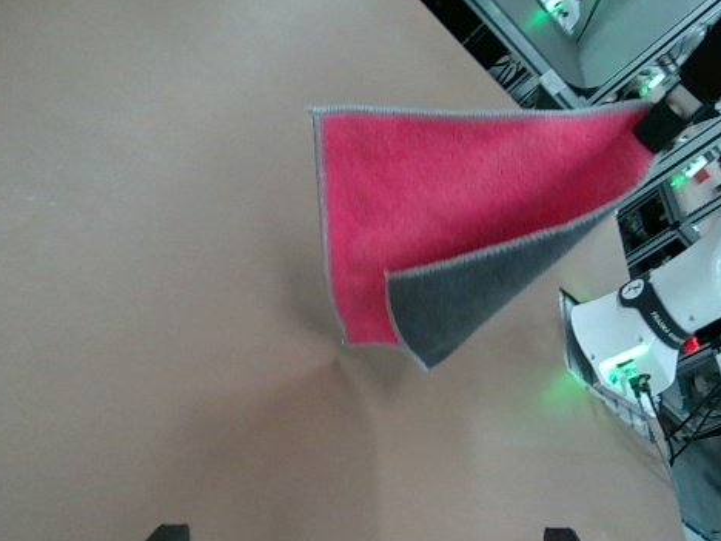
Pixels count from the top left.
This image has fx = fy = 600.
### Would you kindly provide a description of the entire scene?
A pink cloth with a grey reverse side and grey stitched edges hangs from a black gripper over a beige surface, with one corner folded over. At the right stands the base of a white robot arm with a green light, and metal framing and cables are visible behind it. Two black fingertips appear at the bottom edge of the view.

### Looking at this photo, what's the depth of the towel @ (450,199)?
16.4 inches

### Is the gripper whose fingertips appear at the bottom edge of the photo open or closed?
The gripper is open, as its two black fingertips are well apart.

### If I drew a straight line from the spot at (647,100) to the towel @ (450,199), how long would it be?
6.0 inches

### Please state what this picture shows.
The picture shows a pink and grey cloth held up by a black gripper above a plain beige surface, with a white robot arm base at the right.

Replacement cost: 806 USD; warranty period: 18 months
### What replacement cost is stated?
806 USD

